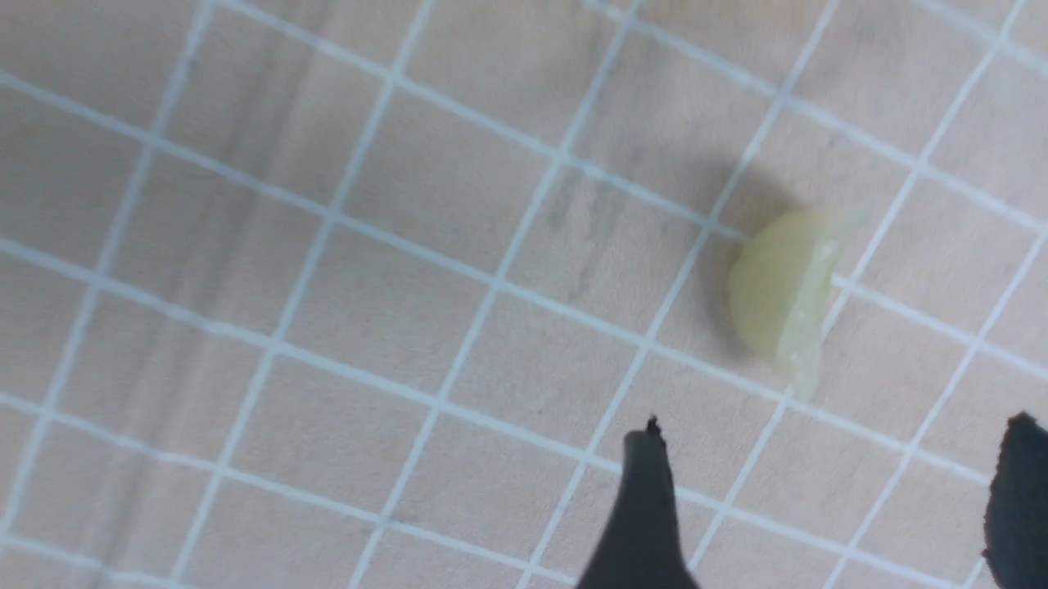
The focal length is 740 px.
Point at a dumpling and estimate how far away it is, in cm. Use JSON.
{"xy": [782, 294], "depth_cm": 19.8}
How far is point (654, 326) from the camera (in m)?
0.22
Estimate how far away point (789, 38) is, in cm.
20.4
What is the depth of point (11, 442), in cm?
20.2
